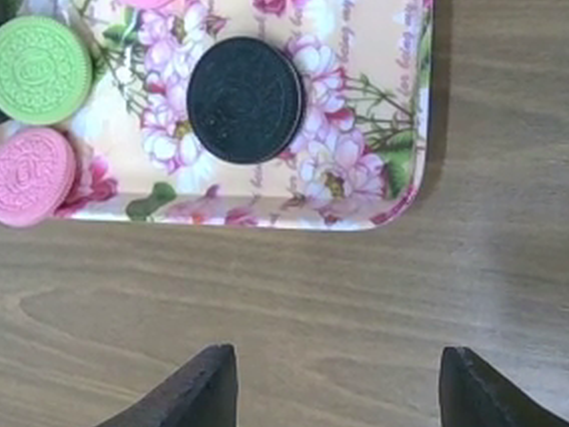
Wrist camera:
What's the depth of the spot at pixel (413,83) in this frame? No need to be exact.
about 28 centimetres
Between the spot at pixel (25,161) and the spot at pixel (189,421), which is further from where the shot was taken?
the spot at pixel (25,161)
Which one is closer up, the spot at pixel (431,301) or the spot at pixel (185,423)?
the spot at pixel (185,423)
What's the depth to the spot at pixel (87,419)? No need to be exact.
about 36 centimetres
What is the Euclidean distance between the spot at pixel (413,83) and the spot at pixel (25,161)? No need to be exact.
about 17 centimetres
